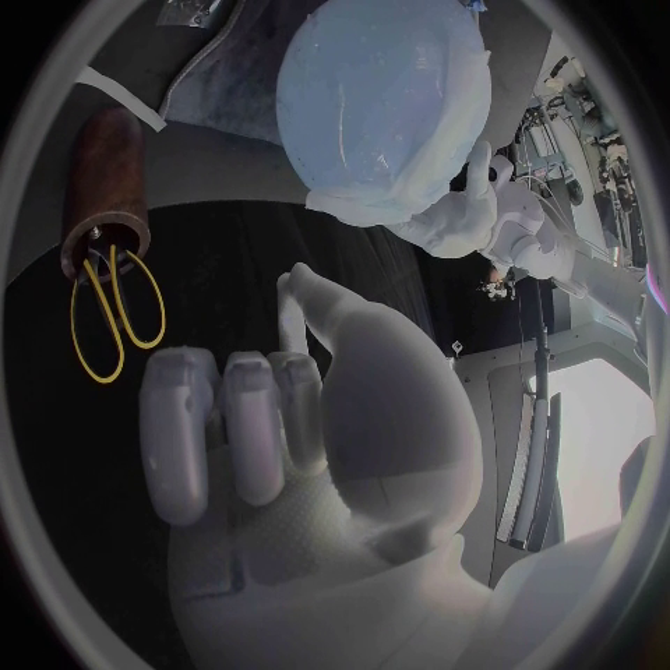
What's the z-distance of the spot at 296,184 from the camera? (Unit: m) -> around 0.346 meters
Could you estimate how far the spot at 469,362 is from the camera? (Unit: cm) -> around 216.3 centimeters
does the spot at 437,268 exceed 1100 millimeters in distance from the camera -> yes
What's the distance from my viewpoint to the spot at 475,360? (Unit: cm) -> around 211.5 centimeters
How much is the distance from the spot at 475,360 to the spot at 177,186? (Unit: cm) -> around 296.6 centimeters
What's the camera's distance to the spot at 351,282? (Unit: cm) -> around 103.0 centimeters
